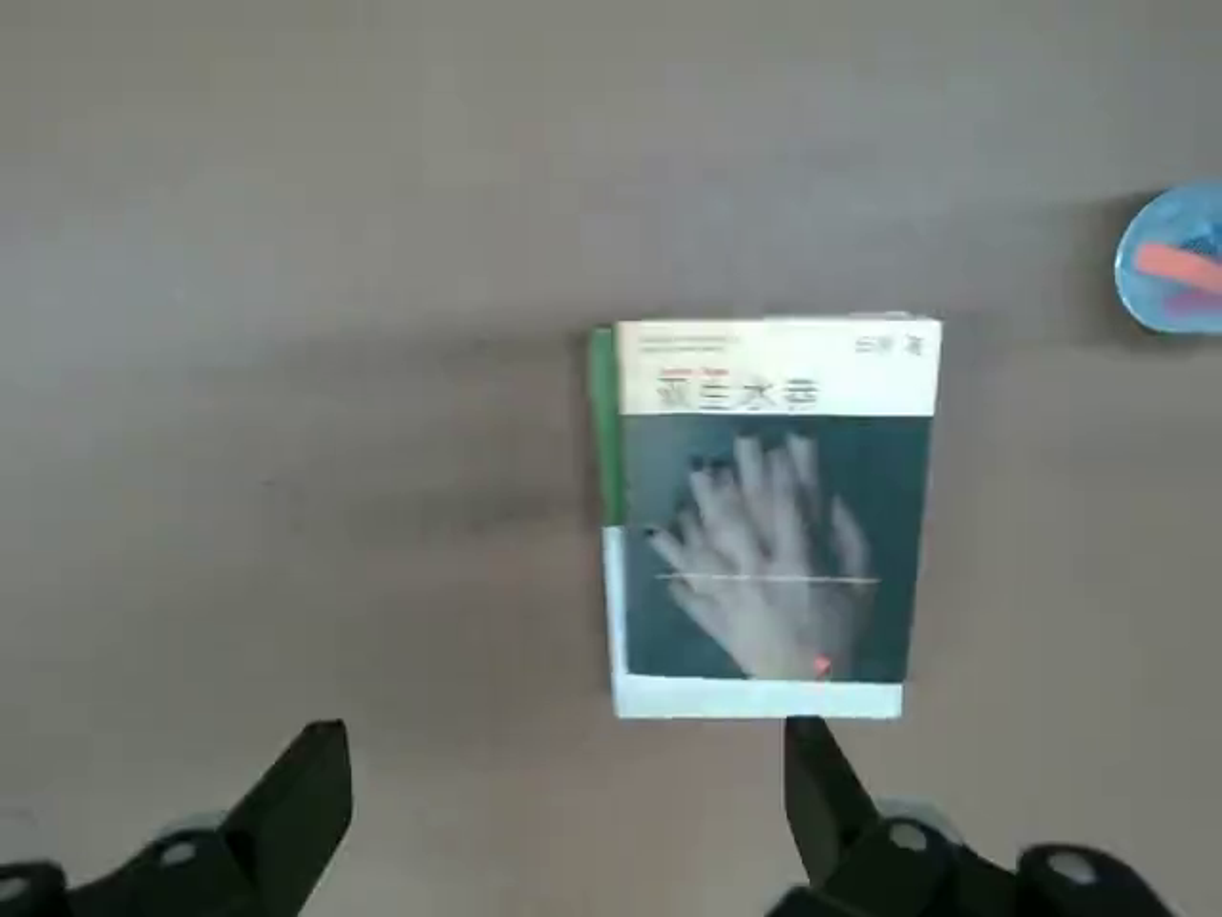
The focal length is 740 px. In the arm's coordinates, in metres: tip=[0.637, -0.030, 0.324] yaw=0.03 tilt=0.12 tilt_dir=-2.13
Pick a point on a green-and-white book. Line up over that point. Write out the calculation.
Green-and-white book: at (610, 459)
Going straight down, the gripper lands at: (632, 456)
Gap right in the picture ≈ -0.013 m
Gap up in the picture ≈ -0.004 m
Picture right, in the arm's axes = (cos(yaw), sin(yaw)) = (cos(0.03), sin(0.03)) = (1.000, 0.030)
Picture up, in the arm's axes = (-sin(yaw), cos(yaw)) = (-0.030, 1.000)
Move = gap right * picture right + gap up * picture up = -0.013 * (1.000, 0.030) + (-0.004) * (-0.030, 1.000) = (-0.013, -0.004) m
Goal = tip + move = (0.637, -0.030) + (-0.013, -0.004) = (0.624, -0.034) m
Distance to move = sqrt((-0.013)^2 + (-0.004)^2) = 0.014 m
Lined up already (within 0.02 m)? 0.014 < 0.02, so yes
